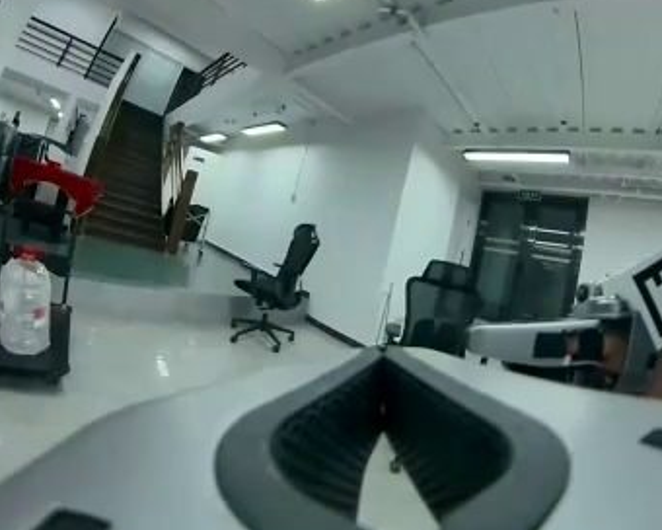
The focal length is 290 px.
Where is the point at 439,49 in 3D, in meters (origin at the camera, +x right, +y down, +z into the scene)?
(0.849, -1.754, 1.879)

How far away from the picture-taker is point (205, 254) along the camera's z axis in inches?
196.68

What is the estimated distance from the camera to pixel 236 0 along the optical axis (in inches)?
74.36

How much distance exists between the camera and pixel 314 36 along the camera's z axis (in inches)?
85.43

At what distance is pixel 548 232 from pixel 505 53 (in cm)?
340.1

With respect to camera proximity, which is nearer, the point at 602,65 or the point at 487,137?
the point at 602,65

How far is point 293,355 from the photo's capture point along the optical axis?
2749 mm

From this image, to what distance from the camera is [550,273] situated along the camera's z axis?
12.845 feet

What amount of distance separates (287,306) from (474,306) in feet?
5.321

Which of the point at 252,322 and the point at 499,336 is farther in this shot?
the point at 252,322

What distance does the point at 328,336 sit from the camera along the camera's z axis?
11.428 ft

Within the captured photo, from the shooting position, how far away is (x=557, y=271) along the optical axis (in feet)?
12.558

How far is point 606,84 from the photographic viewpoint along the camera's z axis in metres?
1.446

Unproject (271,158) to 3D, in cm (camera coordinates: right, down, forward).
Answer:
(-107.0, -180.2, 488.5)

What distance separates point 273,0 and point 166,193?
428.9 centimetres

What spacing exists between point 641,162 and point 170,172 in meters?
7.494

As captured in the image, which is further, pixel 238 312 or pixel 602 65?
pixel 238 312
